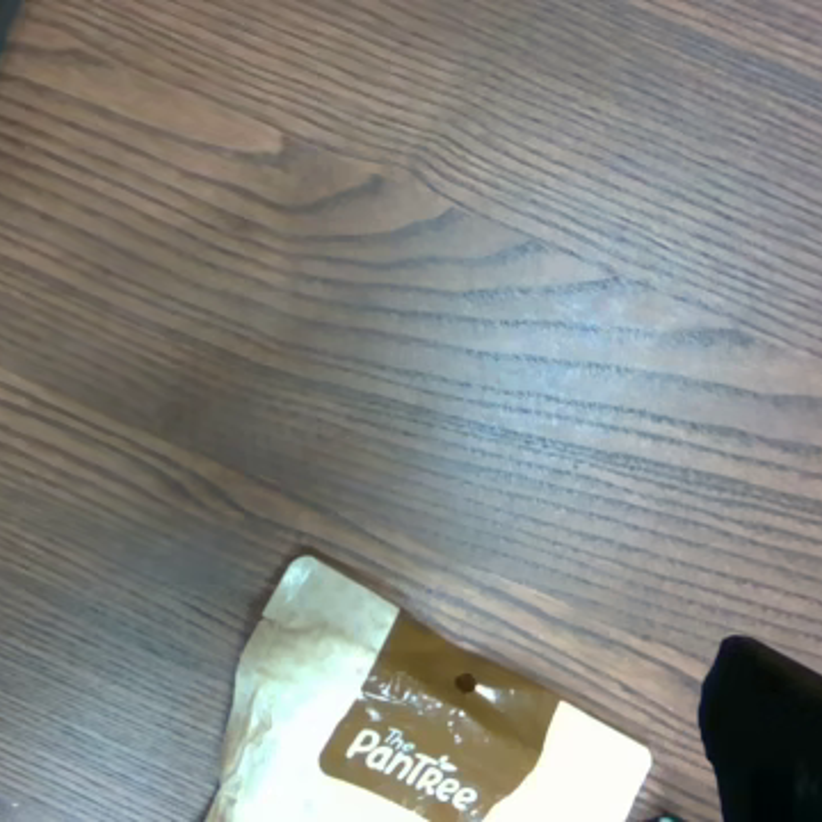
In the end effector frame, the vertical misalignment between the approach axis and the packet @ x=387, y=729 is 5.7 inches down.
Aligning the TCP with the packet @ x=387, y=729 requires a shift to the right.
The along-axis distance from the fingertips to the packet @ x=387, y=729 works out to 4.5 inches.
